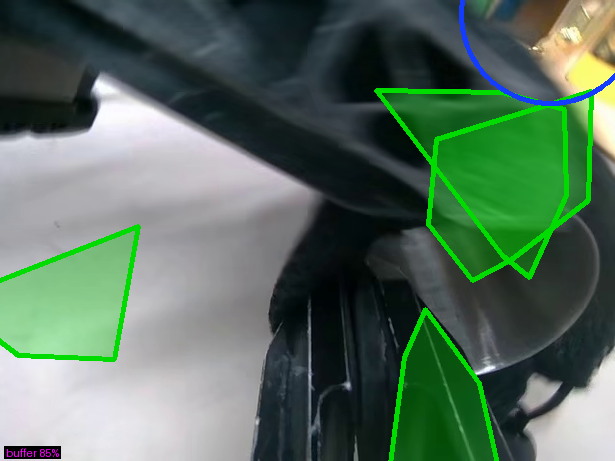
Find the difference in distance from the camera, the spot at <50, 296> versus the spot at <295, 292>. 6.1 centimeters.
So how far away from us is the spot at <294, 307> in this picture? 7.0 centimeters.
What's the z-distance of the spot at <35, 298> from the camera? 13.2 centimeters.
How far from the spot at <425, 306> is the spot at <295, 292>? 2.4 centimeters.
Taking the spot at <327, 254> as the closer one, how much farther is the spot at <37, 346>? 5.1 centimeters.
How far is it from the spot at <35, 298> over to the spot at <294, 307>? 11.2 centimeters.
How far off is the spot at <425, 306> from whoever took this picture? 7.0 centimeters.
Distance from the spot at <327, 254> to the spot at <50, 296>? 11.5 centimeters.
